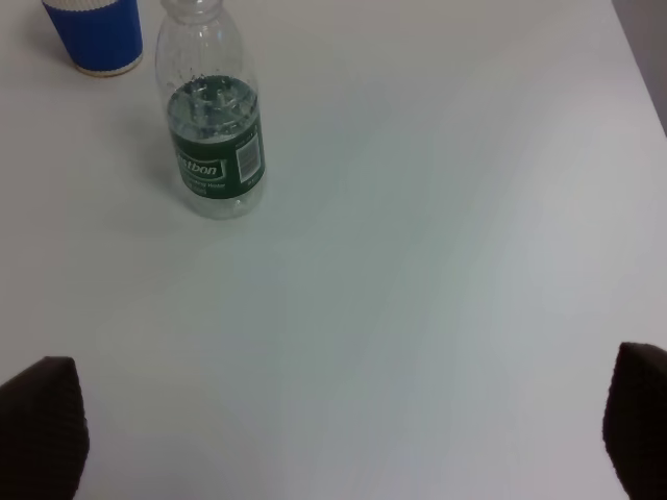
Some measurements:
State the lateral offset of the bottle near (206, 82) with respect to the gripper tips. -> Just about 7.4 cm left.
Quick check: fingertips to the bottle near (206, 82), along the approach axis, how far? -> That'd be 27.2 cm.
